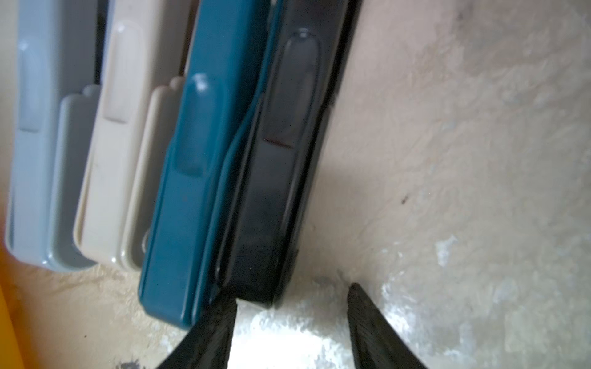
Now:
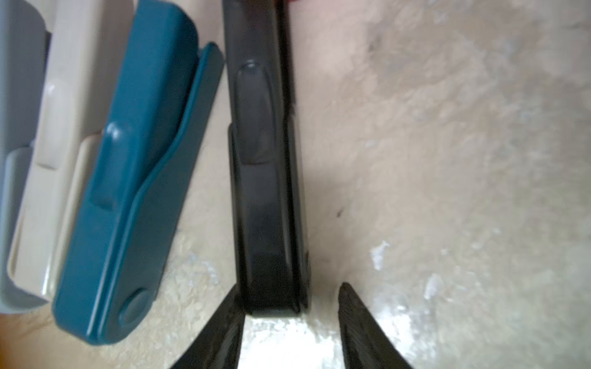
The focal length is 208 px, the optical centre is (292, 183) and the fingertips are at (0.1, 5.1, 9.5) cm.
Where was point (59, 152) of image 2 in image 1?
[128, 103]
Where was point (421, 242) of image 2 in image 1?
[496, 241]
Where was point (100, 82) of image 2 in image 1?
[171, 27]
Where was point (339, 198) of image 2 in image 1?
[406, 183]
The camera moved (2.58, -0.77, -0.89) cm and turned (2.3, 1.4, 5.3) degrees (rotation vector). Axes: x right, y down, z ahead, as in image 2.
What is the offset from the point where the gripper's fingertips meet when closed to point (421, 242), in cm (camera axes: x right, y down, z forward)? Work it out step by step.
In image 1: (496, 241)
Lens distortion: small
Corrected for the turn = (496, 241) rotated by (-2.3, -1.4, -5.3) degrees = (493, 230)
Disparity in x = 493 - 421 = 72 px
Pixels from centre = 493 - 292 = 201 px
Depth = (focal length * move right - pixels from centre * move ahead) / disparity = (208 * 2.58 - 201 * (-0.89)) / 72 = (536.64 - (-178.89)) / 72 = 715.53 / 72 = 9.9 cm
Right of the camera = (x - centre x) * depth / focal length = (421 - 292) * 9.9 / 208 = 6.1 cm
Down from the camera = (y - centre y) * depth / focal length = (242 - 183) * 9.9 / 208 = 2.8 cm
From the fingertips = (right, down, depth) - fingertips = (6.1, 2.8, 9.9) - (0.1, 5.1, 9.5) = (6.0, -2.3, 0.4) cm
If I closed now, would that point be between the fingertips? no
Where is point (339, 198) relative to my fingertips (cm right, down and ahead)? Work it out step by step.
In image 1: (406, 183)
Lens distortion: small
Corrected for the turn = (406, 183) rotated by (-2.3, -1.4, -5.3) degrees = (399, 181)
Disparity in x = 399 - 339 = 60 px
Pixels from centre = 399 - 292 = 107 px
Depth = (focal length * move right - pixels from centre * move ahead) / disparity = (208 * 2.58 - 107 * (-0.89)) / 60 = (536.64 - (-95.23)) / 60 = 631.87 / 60 = 10.5 cm
Right of the camera = (x - centre x) * depth / focal length = (339 - 292) * 10.5 / 208 = 2.4 cm
Down from the camera = (y - centre y) * depth / focal length = (198 - 183) * 10.5 / 208 = 0.8 cm
From the fingertips = (right, down, depth) - fingertips = (2.4, 0.8, 10.5) - (0.1, 5.1, 9.5) = (2.3, -4.3, 1.0) cm
If I closed now, would that point be between the fingertips? no
